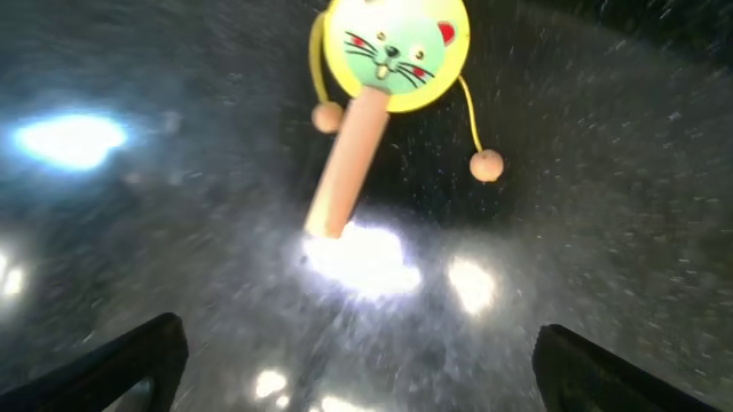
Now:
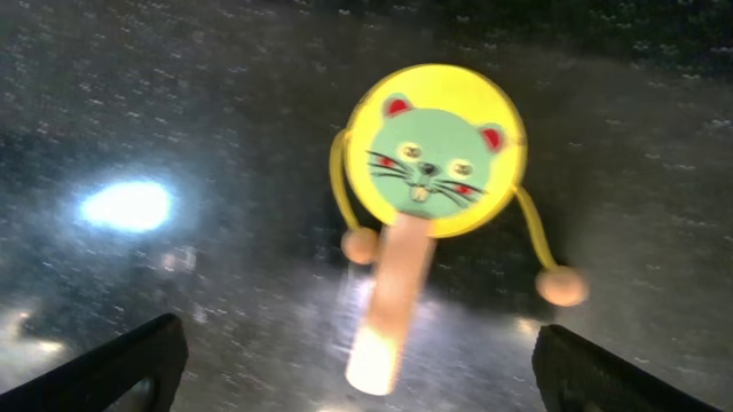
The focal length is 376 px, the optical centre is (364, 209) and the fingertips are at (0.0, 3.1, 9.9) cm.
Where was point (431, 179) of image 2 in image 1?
[393, 60]
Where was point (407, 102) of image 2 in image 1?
out of view
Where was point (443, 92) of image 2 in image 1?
out of view
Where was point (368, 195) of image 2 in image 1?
[339, 69]
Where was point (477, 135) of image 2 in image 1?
[435, 27]
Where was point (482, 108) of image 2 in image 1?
[442, 5]
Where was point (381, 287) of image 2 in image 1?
[341, 148]
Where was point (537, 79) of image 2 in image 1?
out of view
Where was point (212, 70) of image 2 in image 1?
out of view
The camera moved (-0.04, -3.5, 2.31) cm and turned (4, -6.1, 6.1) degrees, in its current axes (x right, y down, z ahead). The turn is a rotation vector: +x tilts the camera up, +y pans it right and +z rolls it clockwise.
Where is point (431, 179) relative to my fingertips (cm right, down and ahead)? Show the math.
Same point in image 1: (393, 60)
Lens distortion: small
With the camera's turn undone = (393, 60) rotated by (-4, 6.1, -6.1) degrees = (418, 84)
Disparity in y = 84 - 179 = -95 px
Pixels from centre = 84 - 209 = -125 px
Depth = (focal length * move down - pixels from centre * move ahead) / disparity = (376 * (-3.5) - (-125) * 2.31) / (-95) = (-1316 - (-288.75)) / (-95) = -1027.25 / (-95) = 10.8 cm
Right of the camera = (x - centre x) * depth / focal length = (431 - 364) * 10.8 / 376 = 1.9 cm
Down from the camera = (y - centre y) * depth / focal length = (179 - 209) * 10.8 / 376 = -0.9 cm
From the fingertips = (right, down, depth) - fingertips = (1.9, -0.9, 10.8) - (0.0, 3.1, 9.9) = (1.9, -4.0, 0.9) cm
Is that point where the fingertips would close? no
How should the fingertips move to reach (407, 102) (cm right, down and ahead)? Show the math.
Same point in image 1: out of view, so can't triangulate
Depth by eye ≈ 10.3 cm
Right of the camera = (x - centre x) * depth / focal length = (407 - 364) * 10.3 / 376 = 1.2 cm
Down from the camera = (y - centre y) * depth / focal length = (102 - 209) * 10.3 / 376 = -2.9 cm
From the fingertips = (right, down, depth) - fingertips = (1.2, -2.9, 10.3) - (0.0, 3.1, 9.9) = (1.2, -6.0, 0.4) cm
Is that point where the fingertips would close? no
